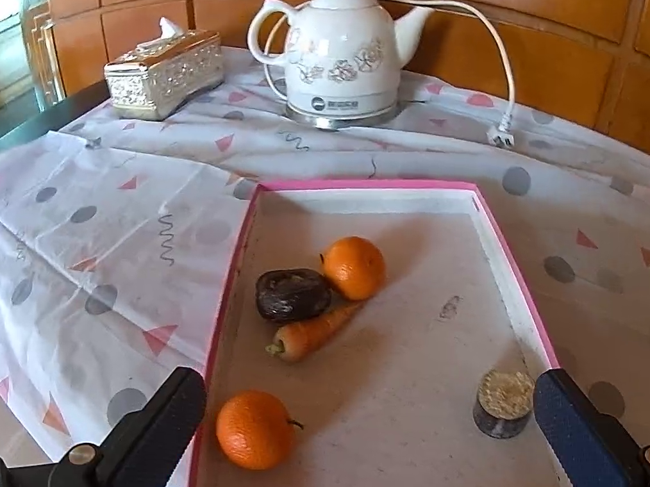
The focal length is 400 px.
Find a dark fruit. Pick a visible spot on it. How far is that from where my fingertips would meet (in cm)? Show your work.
Where the fingertips would meet: at (368, 357), depth: about 13.1 cm
Dark fruit: at (291, 295), depth: about 22.5 cm
Forward = object depth - fingertip depth = 22.5 - 13.1 = 9.4 cm
Right of the fingertips: about -4.4 cm
Down from the fingertips: about -1.1 cm
Straight-line distance = sqrt(forward^2 + right^2 + down^2) = sqrt(9.4^2 + (-4.4)^2 + (-1.1)^2) = 10.4 cm
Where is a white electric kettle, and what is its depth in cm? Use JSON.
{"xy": [345, 54], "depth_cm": 40.5}
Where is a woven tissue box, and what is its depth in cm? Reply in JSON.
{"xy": [152, 78], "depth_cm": 45.3}
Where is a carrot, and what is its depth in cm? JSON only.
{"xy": [295, 341], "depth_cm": 21.3}
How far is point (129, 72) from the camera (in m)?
0.44
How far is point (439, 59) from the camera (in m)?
0.52
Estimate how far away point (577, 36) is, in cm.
41.1
